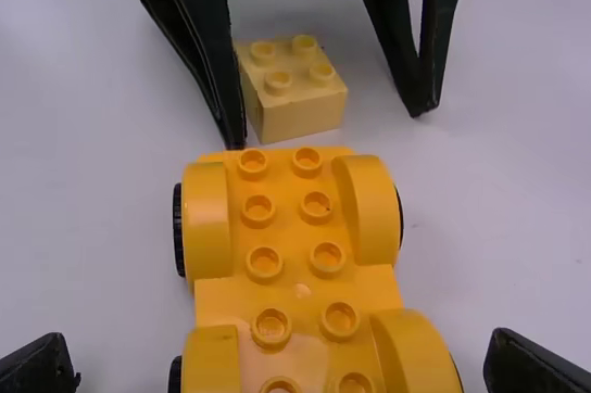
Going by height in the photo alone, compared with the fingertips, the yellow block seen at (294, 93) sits higher.
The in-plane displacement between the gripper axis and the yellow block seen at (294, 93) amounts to 0.5 cm right and 4.1 cm up.
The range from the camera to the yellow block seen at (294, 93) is 14.8 cm.
